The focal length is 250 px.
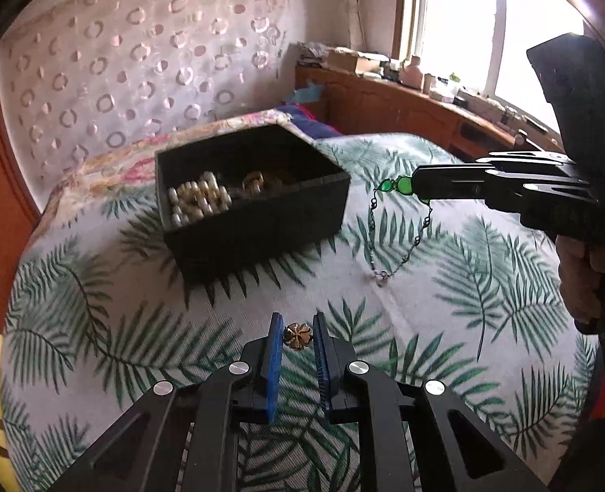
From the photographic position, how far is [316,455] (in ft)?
0.308

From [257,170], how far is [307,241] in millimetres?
110

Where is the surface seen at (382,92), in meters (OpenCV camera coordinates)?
(0.498, -0.963, 1.281)

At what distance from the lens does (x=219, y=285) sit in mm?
165

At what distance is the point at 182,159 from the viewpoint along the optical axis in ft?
0.685

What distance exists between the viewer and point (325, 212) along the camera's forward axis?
0.585ft

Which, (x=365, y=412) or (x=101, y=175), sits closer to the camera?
(x=365, y=412)

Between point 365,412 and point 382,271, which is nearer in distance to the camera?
point 365,412

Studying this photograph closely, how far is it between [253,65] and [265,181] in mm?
2028

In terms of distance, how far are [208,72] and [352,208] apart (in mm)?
1972

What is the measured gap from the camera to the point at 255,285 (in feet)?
0.550

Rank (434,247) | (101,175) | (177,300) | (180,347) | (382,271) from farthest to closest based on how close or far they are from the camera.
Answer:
(101,175)
(434,247)
(382,271)
(177,300)
(180,347)

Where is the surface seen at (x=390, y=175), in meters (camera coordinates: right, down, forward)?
(0.108, -0.088, 0.285)

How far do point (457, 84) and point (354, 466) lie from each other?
1815 millimetres

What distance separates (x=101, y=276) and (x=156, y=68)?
192.0 centimetres

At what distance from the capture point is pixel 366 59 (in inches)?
52.00

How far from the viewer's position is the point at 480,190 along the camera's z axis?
0.103m

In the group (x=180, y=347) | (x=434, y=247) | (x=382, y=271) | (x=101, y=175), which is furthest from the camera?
(x=101, y=175)

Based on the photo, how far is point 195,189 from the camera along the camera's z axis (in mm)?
183

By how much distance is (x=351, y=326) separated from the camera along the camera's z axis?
0.149 metres

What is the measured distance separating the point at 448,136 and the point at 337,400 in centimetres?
139.6

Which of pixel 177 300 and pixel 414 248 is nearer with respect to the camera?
pixel 177 300

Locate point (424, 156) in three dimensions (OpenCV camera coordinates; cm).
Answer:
(19.2, -14.3, 34.2)
